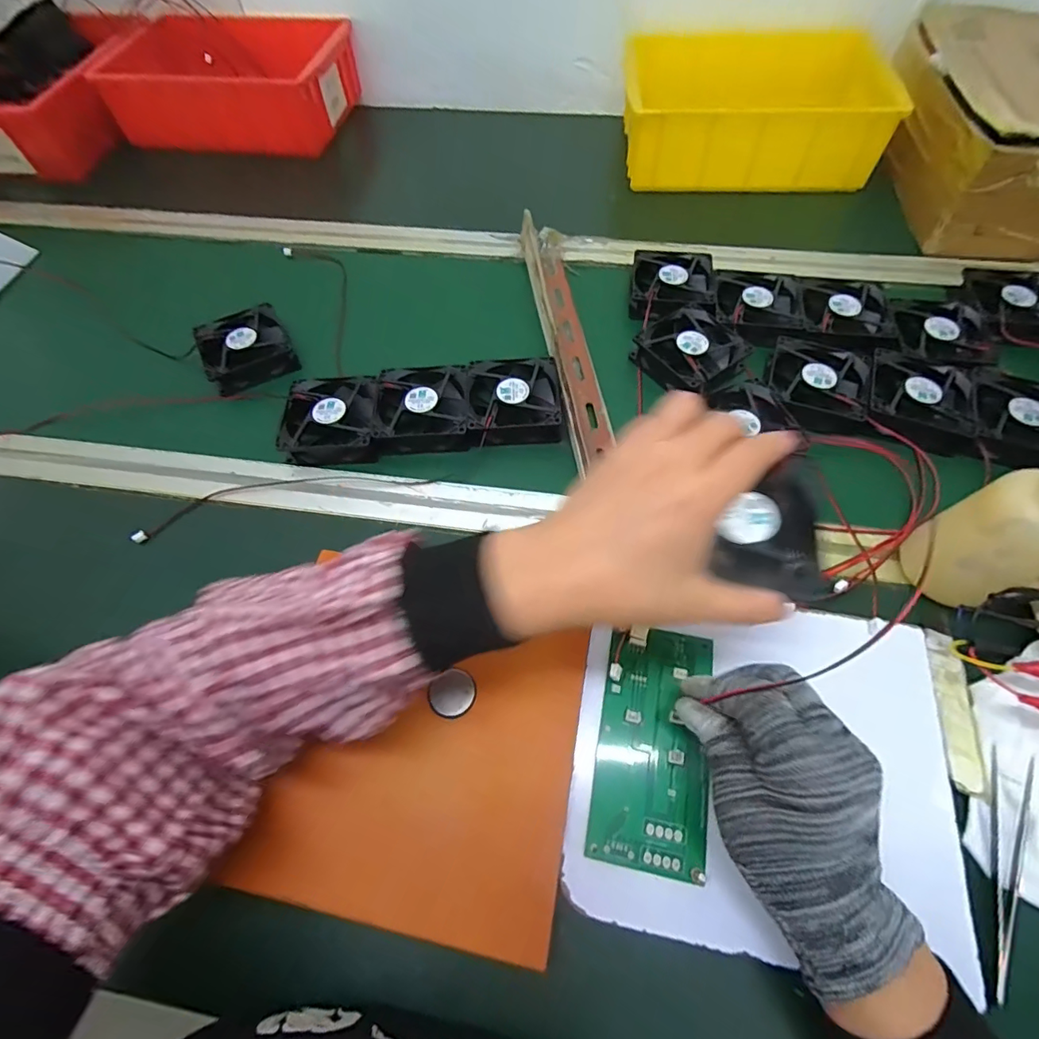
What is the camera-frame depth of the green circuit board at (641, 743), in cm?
30.1
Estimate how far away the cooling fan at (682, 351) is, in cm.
46.9
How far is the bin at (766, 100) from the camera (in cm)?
60.0
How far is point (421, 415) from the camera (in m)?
0.43
